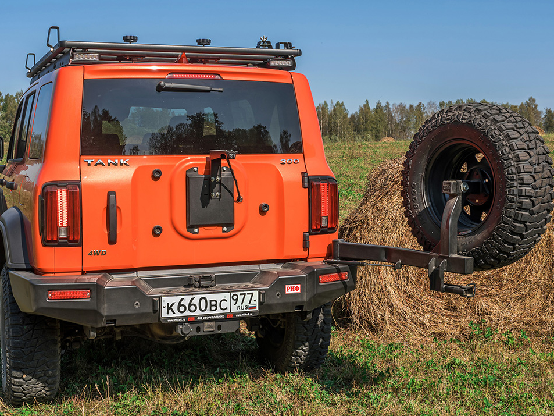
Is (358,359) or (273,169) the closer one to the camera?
(273,169)

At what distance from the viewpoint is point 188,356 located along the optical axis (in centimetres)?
510

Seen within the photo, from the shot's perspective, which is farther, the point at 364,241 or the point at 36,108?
the point at 364,241

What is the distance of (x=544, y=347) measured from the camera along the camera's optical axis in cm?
523

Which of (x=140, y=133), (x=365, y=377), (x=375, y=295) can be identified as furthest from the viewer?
(x=375, y=295)

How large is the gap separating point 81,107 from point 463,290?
255 cm

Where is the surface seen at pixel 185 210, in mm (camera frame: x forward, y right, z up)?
(3856, -583, -15)

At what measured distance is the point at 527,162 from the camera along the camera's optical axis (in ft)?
11.7

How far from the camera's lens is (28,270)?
380 centimetres

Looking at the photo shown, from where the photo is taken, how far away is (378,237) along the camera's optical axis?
235 inches

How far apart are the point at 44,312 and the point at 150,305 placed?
611 mm

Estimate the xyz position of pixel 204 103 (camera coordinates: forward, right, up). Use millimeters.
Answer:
(4069, -490, 702)

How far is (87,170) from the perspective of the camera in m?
3.66

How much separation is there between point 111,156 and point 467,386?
294 cm

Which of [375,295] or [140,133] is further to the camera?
[375,295]

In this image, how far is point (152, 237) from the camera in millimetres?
3791

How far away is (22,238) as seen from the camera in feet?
12.7

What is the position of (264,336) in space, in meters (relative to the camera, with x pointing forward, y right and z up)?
(4.96, -0.10, -1.05)

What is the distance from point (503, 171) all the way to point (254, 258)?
1.65 meters

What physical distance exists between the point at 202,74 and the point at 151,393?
2252 millimetres

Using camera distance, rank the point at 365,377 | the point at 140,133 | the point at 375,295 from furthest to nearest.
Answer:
the point at 375,295 > the point at 365,377 > the point at 140,133

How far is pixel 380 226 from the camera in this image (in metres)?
5.99

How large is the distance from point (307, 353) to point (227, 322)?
98 centimetres
